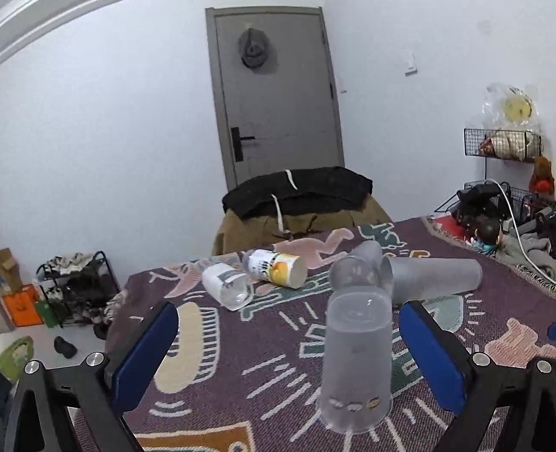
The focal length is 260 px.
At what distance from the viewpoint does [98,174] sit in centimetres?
153.0

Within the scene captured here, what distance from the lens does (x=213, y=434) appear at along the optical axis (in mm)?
226

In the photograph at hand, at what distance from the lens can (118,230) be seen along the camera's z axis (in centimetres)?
168.0

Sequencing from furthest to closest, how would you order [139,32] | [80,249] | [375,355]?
1. [80,249]
2. [139,32]
3. [375,355]

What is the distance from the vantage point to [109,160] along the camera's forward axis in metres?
1.531

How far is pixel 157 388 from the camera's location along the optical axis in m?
0.293

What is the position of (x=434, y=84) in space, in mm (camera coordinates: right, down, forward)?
(694, -631, 904)

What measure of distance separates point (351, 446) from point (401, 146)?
4.591 ft

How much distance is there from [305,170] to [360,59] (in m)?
1.071

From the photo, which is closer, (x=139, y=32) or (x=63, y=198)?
(x=139, y=32)

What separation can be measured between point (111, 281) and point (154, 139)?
110.4 centimetres

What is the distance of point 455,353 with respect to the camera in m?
0.066

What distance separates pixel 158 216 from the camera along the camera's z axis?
1739mm

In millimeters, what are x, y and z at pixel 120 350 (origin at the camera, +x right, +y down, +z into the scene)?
(-53, 42, 70)

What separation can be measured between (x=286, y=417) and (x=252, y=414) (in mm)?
40

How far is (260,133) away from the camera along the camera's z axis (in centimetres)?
176.5

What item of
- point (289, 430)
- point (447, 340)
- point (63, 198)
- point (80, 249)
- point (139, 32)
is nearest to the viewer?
point (447, 340)

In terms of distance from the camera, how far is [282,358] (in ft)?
1.119

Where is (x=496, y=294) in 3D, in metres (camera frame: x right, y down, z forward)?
(0.394, 0.126, 0.344)

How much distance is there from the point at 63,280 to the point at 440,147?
253.4 centimetres

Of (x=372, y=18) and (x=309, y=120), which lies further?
(x=309, y=120)

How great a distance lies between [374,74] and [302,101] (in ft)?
1.980
